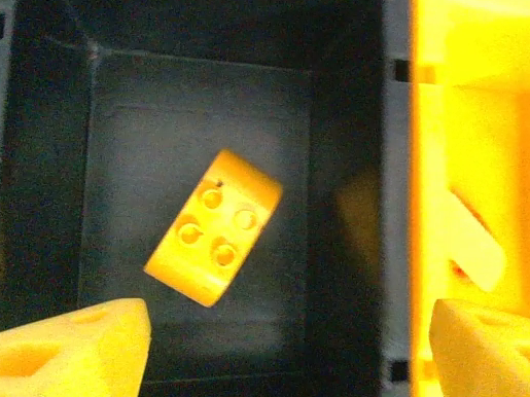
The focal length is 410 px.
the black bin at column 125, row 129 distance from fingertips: 12.3 cm
